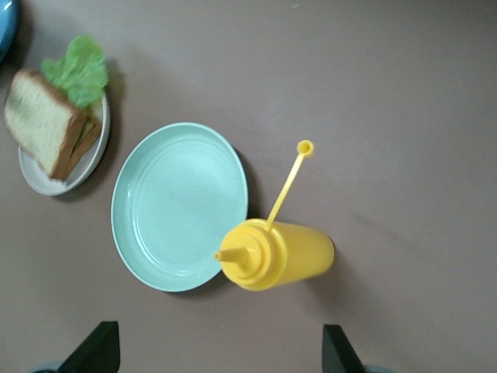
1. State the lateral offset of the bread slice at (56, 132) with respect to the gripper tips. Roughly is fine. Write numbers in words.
left: ten inches
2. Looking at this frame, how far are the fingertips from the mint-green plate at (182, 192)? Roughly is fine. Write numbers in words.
eleven inches
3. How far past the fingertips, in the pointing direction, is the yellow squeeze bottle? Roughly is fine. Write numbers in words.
two inches
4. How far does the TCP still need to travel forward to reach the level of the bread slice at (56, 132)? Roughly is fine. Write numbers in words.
fourteen inches
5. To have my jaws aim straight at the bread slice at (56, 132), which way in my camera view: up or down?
up
